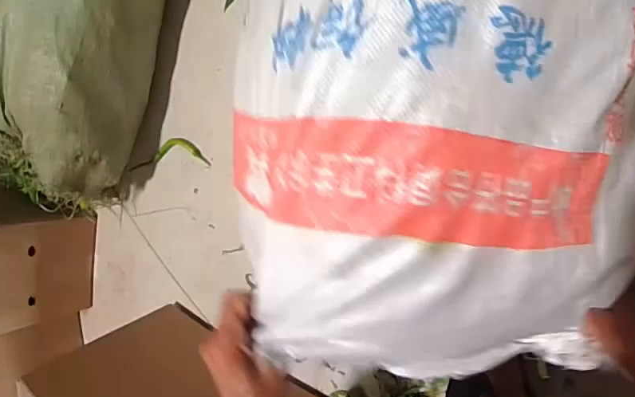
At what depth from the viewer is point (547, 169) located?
32.7cm

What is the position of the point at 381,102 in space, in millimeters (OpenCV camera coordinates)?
(41, -63, 317)

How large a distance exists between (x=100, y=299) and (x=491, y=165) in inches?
33.89

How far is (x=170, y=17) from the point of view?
76.3 cm

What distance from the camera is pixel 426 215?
1.063 ft

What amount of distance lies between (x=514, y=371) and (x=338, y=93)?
1.370 feet

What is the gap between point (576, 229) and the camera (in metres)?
0.350

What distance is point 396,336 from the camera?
14.60 inches

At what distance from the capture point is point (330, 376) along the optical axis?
703 millimetres

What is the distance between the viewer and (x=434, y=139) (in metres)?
0.312

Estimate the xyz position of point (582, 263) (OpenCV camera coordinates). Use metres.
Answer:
(0.209, 0.056, 0.353)

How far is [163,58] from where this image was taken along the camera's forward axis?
77.1 cm

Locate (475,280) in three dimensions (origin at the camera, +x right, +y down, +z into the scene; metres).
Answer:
(0.114, 0.061, 0.345)

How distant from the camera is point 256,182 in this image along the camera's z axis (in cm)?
43.2
